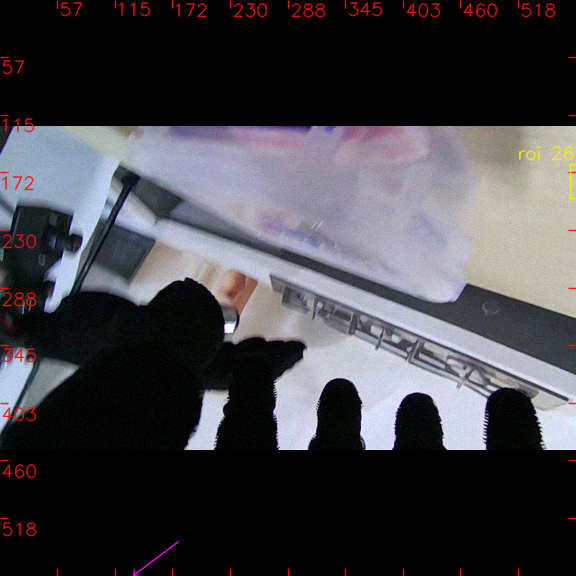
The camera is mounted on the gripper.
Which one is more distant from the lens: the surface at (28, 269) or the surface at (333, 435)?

The surface at (28, 269)

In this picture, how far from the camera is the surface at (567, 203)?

169 millimeters

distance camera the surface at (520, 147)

151 millimeters

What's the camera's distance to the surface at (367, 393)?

509 millimeters

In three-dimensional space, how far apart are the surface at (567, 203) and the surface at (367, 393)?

393 millimeters

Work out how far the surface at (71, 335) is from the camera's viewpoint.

243 millimeters

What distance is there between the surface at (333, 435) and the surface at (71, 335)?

202 millimeters

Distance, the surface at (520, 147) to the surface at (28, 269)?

295 millimeters

